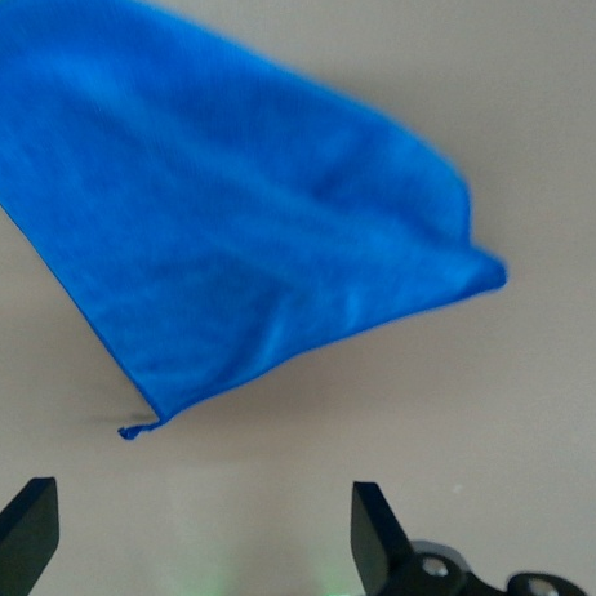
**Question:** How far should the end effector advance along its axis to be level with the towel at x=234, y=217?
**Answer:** About 17.7 cm along the axis.

